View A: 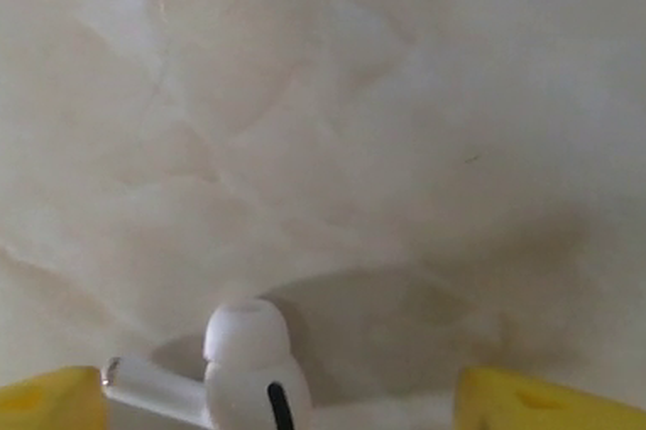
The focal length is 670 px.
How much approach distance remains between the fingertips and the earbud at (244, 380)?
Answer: 0.5 cm
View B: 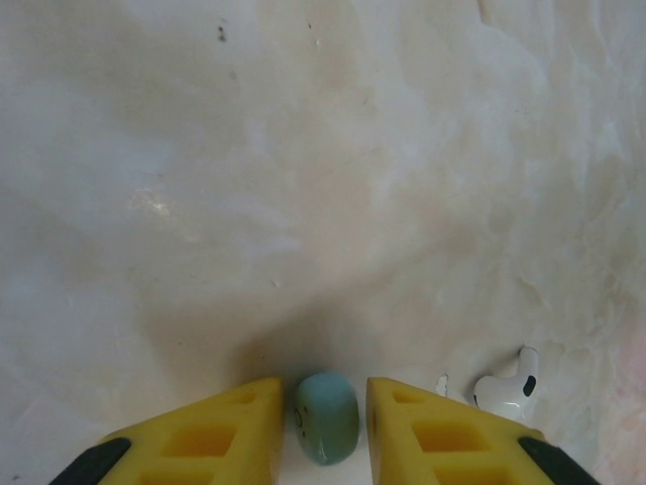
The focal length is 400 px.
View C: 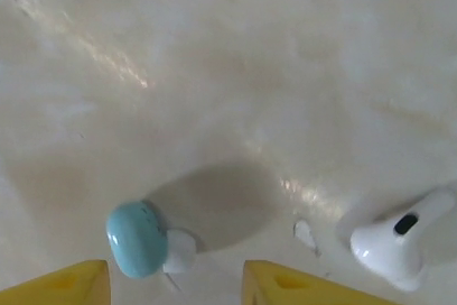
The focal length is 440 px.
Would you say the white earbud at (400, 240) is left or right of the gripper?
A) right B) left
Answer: A
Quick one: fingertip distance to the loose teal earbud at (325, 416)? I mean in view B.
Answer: 0.7 cm
